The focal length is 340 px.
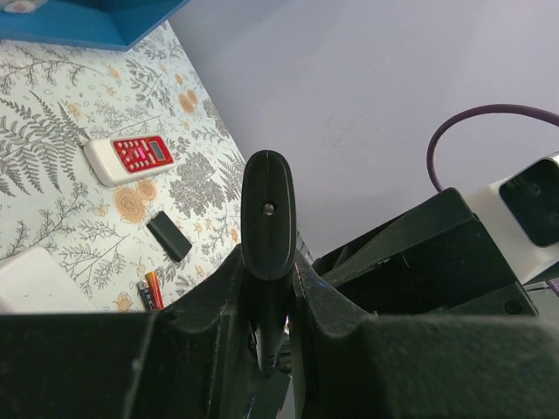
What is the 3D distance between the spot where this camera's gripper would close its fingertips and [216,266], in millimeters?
368

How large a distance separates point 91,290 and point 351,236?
23.57 inches

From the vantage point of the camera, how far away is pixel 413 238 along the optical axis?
19.1cm

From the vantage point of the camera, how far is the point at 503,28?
23.19 inches

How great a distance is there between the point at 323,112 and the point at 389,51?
0.166m

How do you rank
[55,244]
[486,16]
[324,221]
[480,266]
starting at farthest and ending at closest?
[324,221] → [486,16] → [55,244] → [480,266]

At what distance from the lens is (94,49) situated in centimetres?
45.0

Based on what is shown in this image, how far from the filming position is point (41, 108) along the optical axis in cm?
34.4

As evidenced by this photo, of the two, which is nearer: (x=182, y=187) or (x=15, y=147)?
(x=15, y=147)

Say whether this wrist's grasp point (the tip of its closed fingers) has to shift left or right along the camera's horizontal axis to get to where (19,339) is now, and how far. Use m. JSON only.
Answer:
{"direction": "left", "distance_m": 0.023}

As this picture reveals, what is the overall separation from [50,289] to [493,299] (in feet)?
0.997

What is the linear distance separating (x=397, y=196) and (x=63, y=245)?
63.5 centimetres

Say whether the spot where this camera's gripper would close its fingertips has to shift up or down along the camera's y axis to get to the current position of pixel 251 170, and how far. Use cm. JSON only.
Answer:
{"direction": "up", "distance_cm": 2.9}

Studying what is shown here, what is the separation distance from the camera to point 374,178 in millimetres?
738

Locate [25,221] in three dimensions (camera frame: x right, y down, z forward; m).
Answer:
(-0.210, 0.007, 0.288)

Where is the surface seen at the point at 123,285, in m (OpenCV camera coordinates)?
(-0.153, 0.075, 0.350)

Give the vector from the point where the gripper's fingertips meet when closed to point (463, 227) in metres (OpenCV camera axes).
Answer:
(0.107, -0.010, 0.040)

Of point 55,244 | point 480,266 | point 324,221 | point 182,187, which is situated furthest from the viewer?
point 324,221

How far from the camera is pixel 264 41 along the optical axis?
2.284 feet

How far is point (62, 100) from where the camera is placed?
371mm

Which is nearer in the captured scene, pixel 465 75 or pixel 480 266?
pixel 480 266

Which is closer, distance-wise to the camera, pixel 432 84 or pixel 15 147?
pixel 15 147

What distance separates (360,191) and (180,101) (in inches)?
16.38

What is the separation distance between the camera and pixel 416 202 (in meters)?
0.734

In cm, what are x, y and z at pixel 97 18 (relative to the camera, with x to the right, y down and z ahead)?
(-23.8, -26.4, 46.0)

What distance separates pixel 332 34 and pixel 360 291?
607mm

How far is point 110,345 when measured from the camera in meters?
0.032
